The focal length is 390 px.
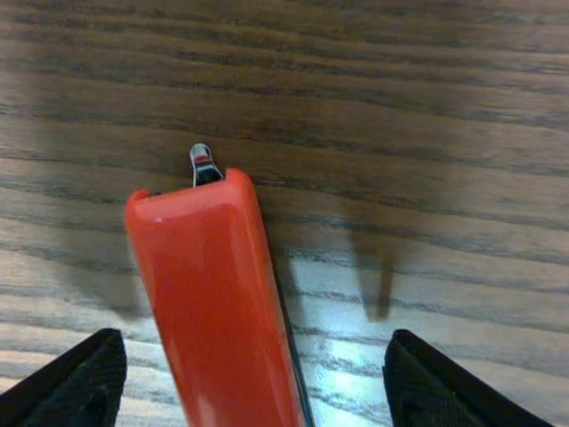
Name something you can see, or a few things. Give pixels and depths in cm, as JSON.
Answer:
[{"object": "red marker", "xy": [213, 295], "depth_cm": 7.1}]

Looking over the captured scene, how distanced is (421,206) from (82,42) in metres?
0.085

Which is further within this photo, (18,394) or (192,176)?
(192,176)

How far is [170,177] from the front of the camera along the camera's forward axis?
0.090 metres

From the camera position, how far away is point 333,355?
0.110 m

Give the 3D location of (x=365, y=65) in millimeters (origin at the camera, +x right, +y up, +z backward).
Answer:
(17, 31, -83)

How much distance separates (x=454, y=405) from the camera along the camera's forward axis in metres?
0.067

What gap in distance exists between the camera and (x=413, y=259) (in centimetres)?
10.0

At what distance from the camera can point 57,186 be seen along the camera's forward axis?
8.9cm

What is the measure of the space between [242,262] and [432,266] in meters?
0.055

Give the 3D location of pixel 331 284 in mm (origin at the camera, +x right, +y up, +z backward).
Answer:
(12, -18, -102)

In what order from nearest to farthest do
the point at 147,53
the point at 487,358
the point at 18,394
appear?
the point at 18,394 → the point at 147,53 → the point at 487,358

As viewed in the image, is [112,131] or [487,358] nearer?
[112,131]

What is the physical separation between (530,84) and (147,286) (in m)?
0.090

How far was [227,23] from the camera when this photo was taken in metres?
0.078

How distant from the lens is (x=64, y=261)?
0.316 feet

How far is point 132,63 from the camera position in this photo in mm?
80

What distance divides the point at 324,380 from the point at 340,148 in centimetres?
6.8
